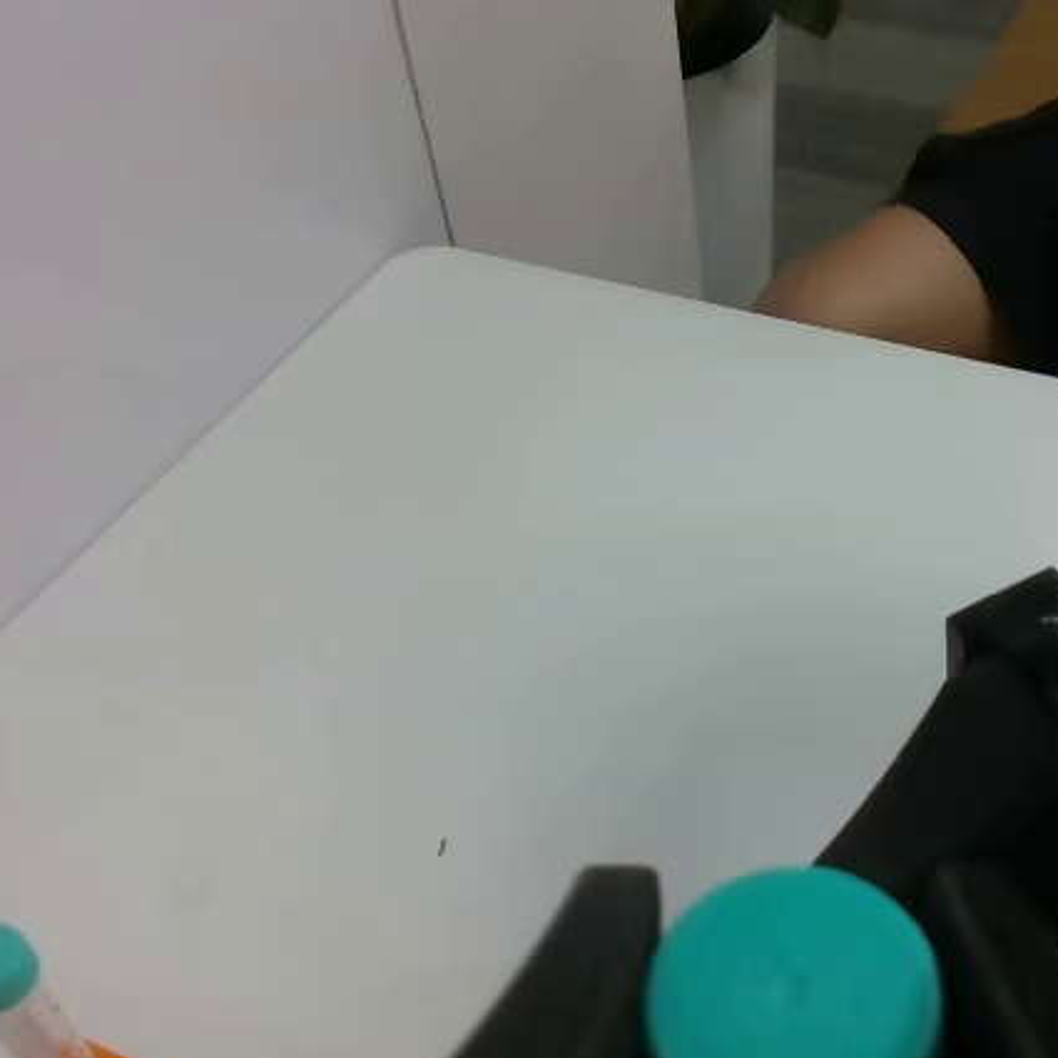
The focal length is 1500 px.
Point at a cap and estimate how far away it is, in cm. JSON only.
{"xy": [792, 999], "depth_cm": 9.9}
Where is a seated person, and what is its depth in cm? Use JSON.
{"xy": [1036, 175], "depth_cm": 98.3}
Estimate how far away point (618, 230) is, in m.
1.02
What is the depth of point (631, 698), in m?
0.57
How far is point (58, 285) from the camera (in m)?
0.57
